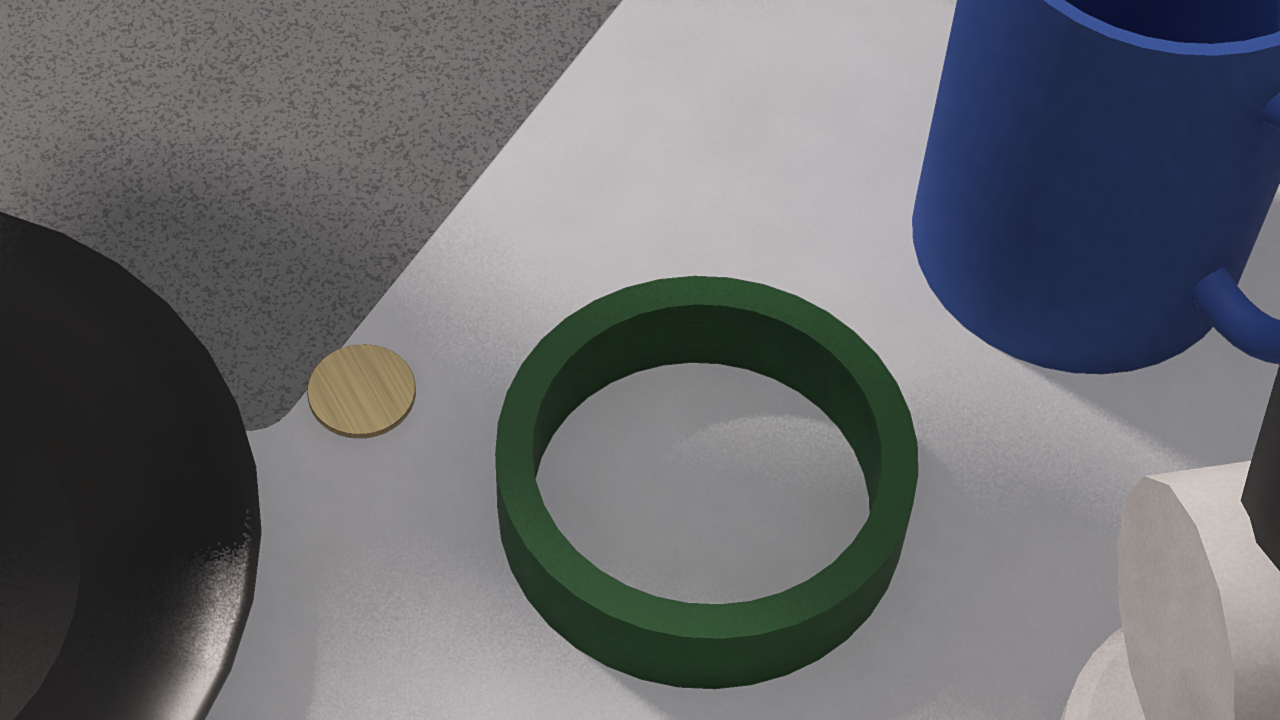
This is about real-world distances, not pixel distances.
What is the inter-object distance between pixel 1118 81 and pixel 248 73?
0.763 ft

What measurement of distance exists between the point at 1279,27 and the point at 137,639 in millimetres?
285

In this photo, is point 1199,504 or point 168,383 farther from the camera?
point 168,383

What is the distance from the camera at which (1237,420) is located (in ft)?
1.818

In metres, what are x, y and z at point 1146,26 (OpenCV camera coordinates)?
(0.121, -0.080, 0.569)

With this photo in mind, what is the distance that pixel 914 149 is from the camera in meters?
0.596

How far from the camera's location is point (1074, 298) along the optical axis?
536 millimetres

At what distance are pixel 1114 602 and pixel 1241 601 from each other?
139 mm

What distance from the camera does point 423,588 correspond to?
0.523 metres

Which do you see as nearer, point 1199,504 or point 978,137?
point 1199,504

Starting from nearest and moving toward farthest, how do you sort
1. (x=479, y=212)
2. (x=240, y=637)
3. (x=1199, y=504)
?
(x=1199, y=504), (x=240, y=637), (x=479, y=212)

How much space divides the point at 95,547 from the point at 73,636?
0.070 ft

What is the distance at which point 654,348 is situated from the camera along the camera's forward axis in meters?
0.550

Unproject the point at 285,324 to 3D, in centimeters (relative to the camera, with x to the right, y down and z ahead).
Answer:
(-8.3, -0.8, 56.0)

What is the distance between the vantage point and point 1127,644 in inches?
17.35

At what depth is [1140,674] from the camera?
43.5 centimetres

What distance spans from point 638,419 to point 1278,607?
0.633 ft

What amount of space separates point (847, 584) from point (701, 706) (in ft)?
0.137

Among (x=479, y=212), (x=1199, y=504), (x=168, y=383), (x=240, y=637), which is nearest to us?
(x=1199, y=504)

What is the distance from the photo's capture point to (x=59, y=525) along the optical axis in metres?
0.524

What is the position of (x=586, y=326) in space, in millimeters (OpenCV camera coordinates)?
(-12, -7, 534)

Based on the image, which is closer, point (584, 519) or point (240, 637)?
point (240, 637)

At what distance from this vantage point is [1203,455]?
549 mm
